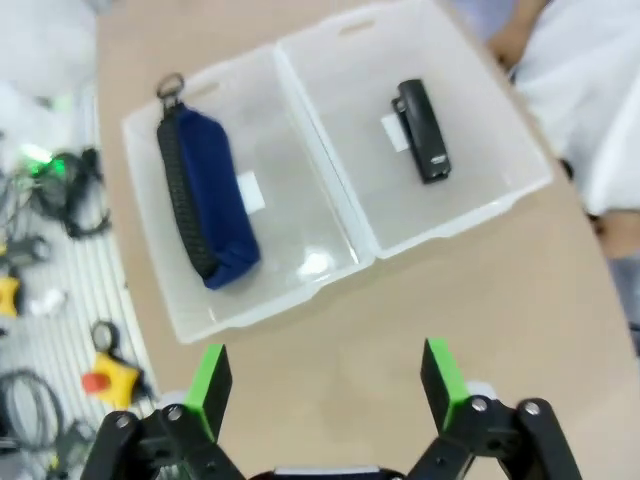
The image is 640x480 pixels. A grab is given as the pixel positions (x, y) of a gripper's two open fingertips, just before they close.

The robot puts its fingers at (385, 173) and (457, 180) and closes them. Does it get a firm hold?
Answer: No

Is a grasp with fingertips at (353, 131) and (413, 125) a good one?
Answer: No

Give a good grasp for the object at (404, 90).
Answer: [[401, 135], [440, 124]]

